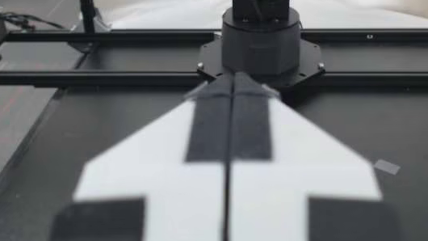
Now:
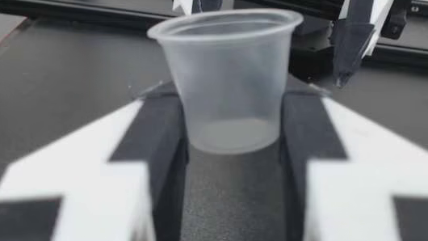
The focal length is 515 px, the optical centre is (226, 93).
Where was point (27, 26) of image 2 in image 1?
[60, 95]
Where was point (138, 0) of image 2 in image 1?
[144, 60]
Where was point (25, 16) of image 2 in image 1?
[56, 87]
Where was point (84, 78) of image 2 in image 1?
[115, 133]
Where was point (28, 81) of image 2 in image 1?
[73, 141]
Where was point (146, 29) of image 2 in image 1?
[156, 85]
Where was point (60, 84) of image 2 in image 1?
[98, 140]
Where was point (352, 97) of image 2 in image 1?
[324, 119]
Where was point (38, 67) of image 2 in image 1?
[78, 129]
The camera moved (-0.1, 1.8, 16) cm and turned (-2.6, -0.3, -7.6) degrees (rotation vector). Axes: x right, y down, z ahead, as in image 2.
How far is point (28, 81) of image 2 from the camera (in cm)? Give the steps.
Match in image 1: (73, 141)
Lens distortion: small
Without the rotation = (73, 141) rotated by (2.6, 0.3, 7.6) degrees = (73, 97)
Disparity in x = 73 - 28 = 45 px
Pixels from centre = 73 - 226 = -153 px
Depth = (focal length * move right - pixels from centre * move ahead) / disparity = (515 * (-0.1) - (-153) * 16) / 45 = (-51.5 - (-2448)) / 45 = 2396.5 / 45 = 53.3 cm
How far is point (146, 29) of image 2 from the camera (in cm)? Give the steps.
Match in image 1: (156, 85)
Lens distortion: small
Without the rotation = (156, 85) rotated by (2.6, 0.3, 7.6) degrees = (162, 53)
Disparity in y = 53 - 29 = 24 px
Pixels from centre = 53 - 93 = -40 px
Depth = (focal length * move down - pixels from centre * move ahead) / disparity = (515 * 1.8 - (-40) * 16) / 24 = (927 - (-640)) / 24 = 1567 / 24 = 65.3 cm
